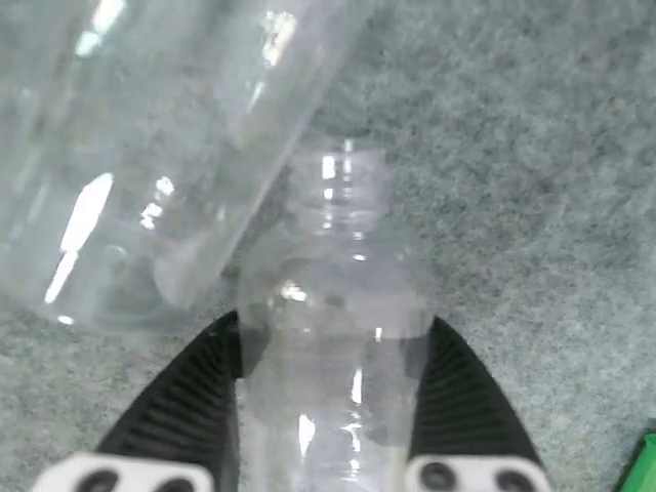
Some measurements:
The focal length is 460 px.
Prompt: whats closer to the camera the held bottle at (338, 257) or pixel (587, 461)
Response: The held bottle at (338, 257)

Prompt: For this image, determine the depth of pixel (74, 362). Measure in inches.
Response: About 5.0in

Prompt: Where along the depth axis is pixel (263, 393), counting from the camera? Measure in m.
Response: About 0.117m

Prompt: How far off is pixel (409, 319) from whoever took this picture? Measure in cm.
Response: About 11.4cm

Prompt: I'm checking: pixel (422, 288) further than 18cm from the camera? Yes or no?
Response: No

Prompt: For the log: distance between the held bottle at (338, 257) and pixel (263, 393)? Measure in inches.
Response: About 1.6in

